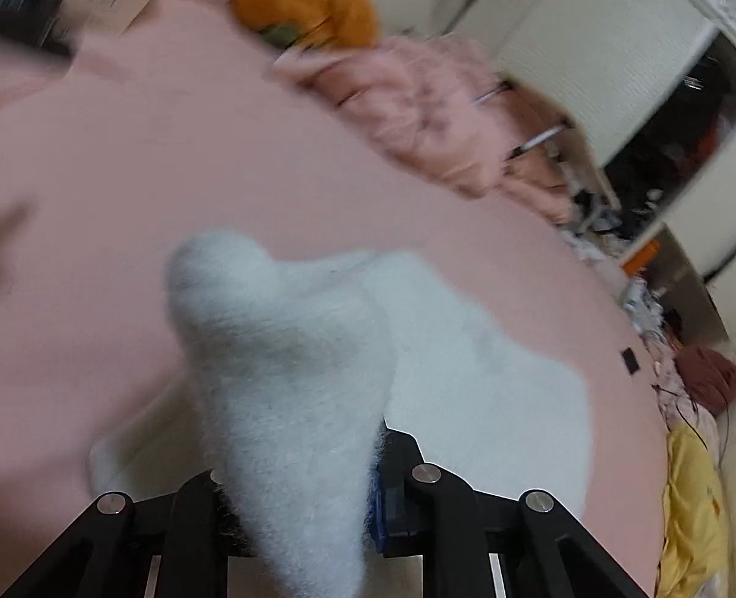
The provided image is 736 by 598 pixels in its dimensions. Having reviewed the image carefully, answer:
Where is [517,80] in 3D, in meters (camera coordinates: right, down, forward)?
(0.482, -0.666, 0.954)

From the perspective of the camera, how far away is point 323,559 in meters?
0.064

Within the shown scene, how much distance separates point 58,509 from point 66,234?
157 millimetres

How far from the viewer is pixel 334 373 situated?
0.251 feet

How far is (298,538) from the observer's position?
0.064 metres

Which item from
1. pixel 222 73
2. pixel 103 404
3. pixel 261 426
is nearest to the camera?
pixel 261 426

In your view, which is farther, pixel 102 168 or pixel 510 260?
pixel 510 260

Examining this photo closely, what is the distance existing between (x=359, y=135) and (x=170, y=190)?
1.311 ft

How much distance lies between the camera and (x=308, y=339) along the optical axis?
0.074 meters

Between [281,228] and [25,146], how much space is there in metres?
0.227

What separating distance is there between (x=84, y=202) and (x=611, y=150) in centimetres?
171.0

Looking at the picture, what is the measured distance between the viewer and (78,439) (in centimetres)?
11.7

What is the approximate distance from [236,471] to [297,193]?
0.314 meters

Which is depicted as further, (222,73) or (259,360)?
(222,73)

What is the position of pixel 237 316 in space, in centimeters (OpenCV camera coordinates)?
(-2.6, 0.3, 7.1)

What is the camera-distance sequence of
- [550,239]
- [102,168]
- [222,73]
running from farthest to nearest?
[550,239]
[222,73]
[102,168]

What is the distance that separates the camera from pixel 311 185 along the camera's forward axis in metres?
0.374

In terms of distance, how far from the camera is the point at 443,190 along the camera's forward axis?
64.1 centimetres

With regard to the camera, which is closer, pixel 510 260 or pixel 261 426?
pixel 261 426

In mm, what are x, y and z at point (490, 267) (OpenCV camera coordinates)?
(181, -47, 534)

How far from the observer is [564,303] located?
2.269 feet

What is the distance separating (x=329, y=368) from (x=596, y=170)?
1.282m

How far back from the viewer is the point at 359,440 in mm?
76
